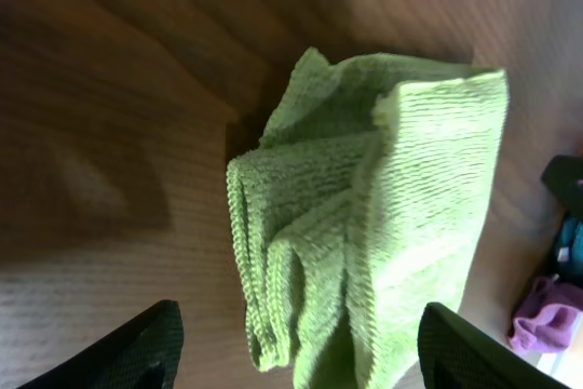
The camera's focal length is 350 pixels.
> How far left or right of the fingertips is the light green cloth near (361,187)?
0.9 inches to the right
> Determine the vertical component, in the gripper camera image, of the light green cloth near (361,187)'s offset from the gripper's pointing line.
0.9 inches up
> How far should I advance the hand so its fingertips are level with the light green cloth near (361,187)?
1.4 inches
